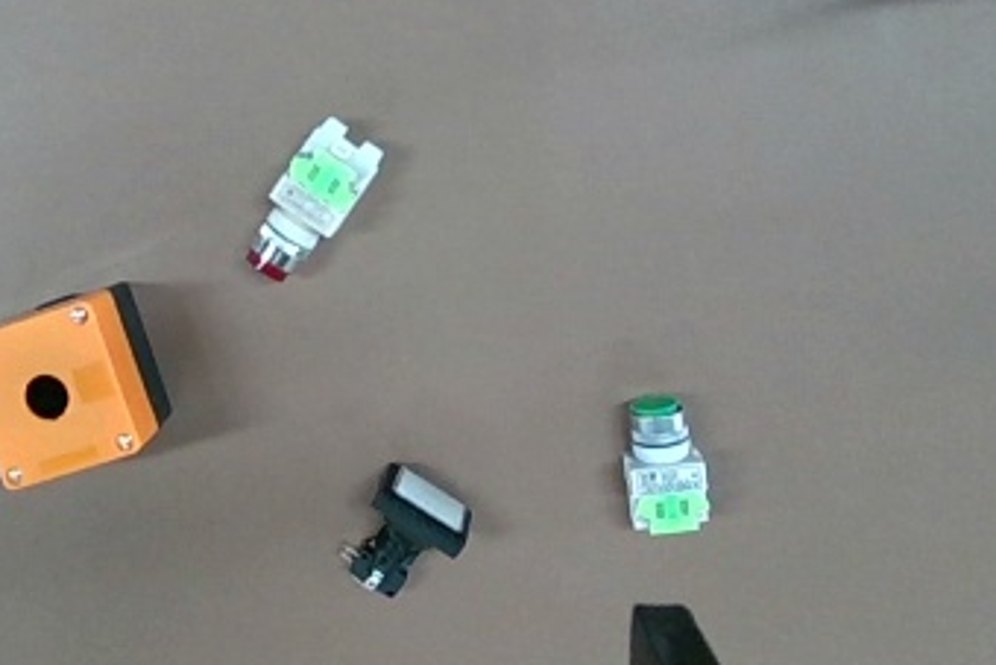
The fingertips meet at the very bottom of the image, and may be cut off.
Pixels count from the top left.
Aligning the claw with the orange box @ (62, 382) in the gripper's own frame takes 13.9 centimetres left and 5.4 centimetres down.
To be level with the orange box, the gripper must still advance 37.0 centimetres.
